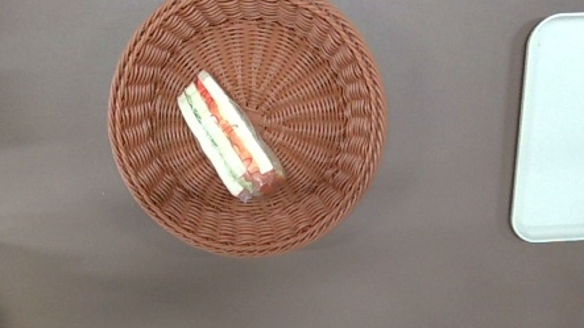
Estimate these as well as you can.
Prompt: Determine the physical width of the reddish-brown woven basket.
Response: 0.288 metres

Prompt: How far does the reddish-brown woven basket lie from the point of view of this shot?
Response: 0.554 metres

